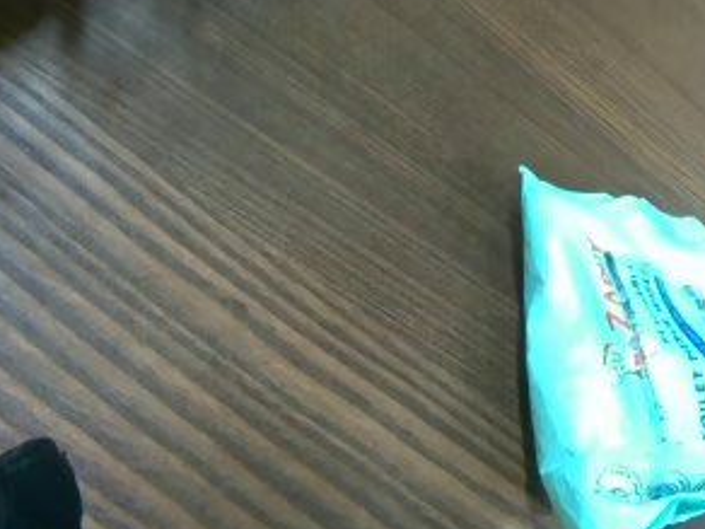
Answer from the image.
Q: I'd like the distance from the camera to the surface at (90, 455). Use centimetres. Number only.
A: 19
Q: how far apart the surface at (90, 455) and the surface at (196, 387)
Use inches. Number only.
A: 1
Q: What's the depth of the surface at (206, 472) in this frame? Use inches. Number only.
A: 8
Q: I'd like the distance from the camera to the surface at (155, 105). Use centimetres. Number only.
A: 22
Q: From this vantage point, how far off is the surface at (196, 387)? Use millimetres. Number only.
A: 200
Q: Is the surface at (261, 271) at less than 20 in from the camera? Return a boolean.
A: True
